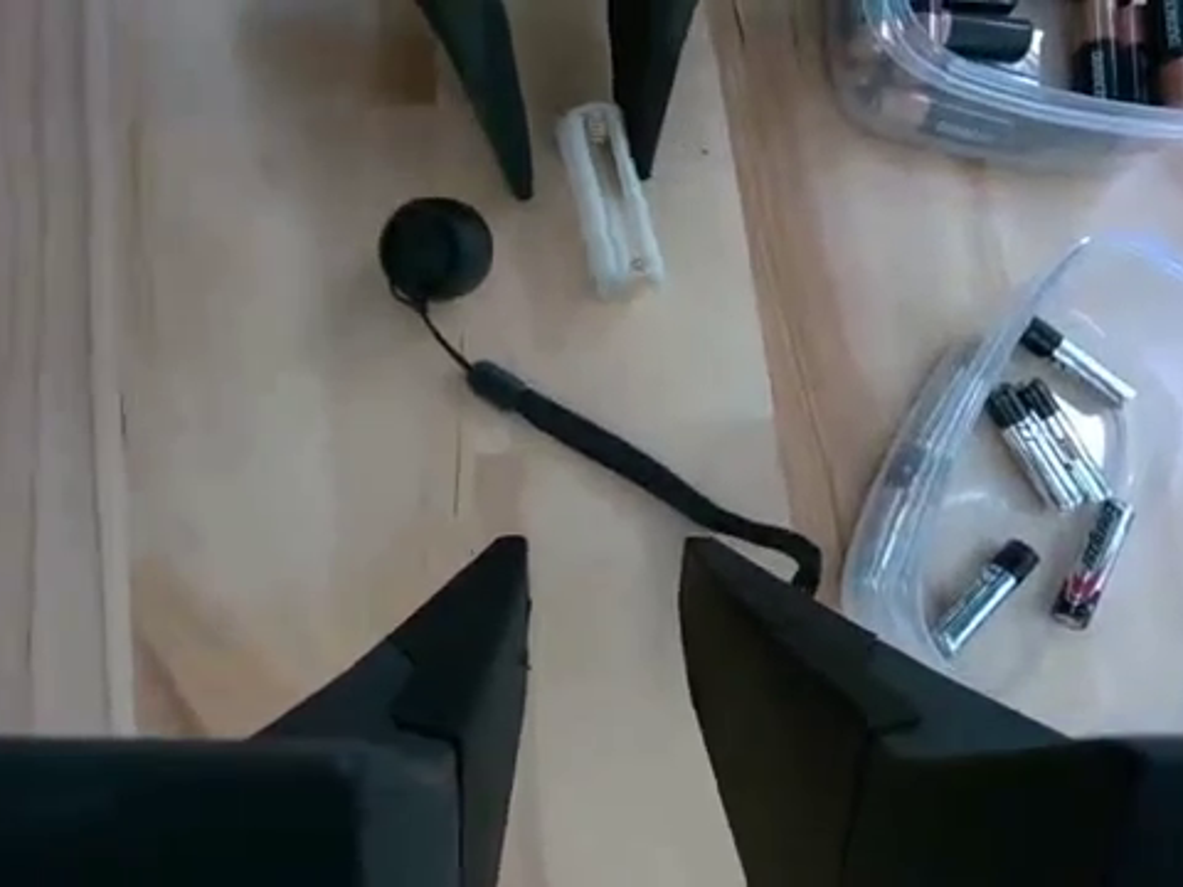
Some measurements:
From the camera's view, relative to the black cap @ [434, 245], the lanyard is on the right.
Vertical direction of the lanyard from the black cap @ [434, 245] in the frame: down
